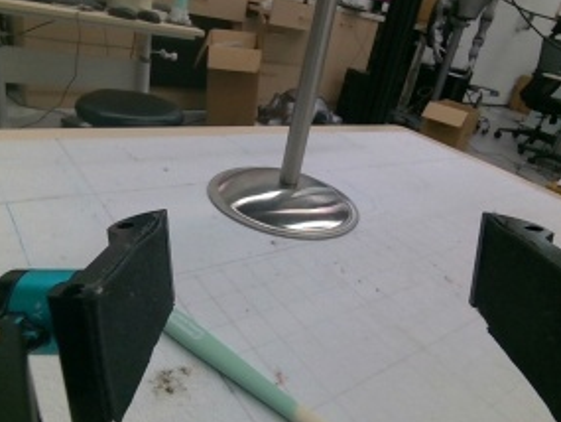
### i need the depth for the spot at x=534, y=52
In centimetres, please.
Looks like 393.5 centimetres.

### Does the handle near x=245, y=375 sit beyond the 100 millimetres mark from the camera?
Yes.

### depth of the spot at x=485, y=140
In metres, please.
3.596 metres, roughly.

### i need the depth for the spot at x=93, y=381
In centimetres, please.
6.6 centimetres or so.

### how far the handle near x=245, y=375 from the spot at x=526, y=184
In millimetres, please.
Approximately 598 millimetres.

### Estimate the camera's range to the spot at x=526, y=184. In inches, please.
Somewhere near 25.6 inches.

